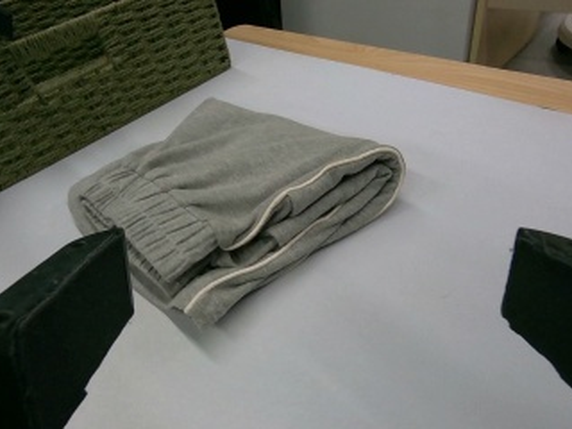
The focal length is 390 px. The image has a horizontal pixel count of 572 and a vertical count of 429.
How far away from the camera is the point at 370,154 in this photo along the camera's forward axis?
0.848 feet

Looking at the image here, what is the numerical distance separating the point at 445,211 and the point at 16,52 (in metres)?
0.406

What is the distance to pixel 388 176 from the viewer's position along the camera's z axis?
0.273m

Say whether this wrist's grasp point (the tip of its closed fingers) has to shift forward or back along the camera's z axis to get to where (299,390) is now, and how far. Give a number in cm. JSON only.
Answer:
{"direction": "forward", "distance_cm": 8.9}

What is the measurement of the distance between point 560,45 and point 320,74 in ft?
5.563

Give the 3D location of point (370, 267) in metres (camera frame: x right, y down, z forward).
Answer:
(0.055, 0.034, 0.251)

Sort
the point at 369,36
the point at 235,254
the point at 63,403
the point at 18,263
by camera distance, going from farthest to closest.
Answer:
the point at 369,36, the point at 18,263, the point at 235,254, the point at 63,403

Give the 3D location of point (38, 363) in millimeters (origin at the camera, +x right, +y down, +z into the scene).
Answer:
(-40, 24, 61)

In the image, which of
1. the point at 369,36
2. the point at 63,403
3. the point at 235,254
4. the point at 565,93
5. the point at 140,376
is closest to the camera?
the point at 63,403

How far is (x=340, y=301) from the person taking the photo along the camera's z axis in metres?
0.237

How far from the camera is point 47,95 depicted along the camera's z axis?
39.1cm

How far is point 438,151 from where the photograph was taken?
0.324 m

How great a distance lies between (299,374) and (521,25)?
1.830m

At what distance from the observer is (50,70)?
400 mm

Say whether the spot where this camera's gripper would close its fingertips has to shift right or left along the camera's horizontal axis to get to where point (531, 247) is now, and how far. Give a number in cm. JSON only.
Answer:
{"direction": "right", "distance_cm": 4.0}

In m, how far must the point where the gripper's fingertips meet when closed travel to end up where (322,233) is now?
0.152

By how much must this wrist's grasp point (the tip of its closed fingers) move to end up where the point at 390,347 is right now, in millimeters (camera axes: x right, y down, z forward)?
(49, 66, 98)

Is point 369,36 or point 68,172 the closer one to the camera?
point 68,172

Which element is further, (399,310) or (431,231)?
(431,231)

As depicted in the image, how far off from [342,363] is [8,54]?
398mm

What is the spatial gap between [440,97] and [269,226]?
242 mm

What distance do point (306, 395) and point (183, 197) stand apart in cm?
15.7

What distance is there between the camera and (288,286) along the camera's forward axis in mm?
251

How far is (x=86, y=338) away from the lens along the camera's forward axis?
0.242 feet

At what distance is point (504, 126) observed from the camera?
1.095 feet

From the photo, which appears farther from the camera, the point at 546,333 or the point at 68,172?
the point at 68,172

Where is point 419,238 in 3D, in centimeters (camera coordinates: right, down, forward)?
(8.9, 1.6, 26.2)
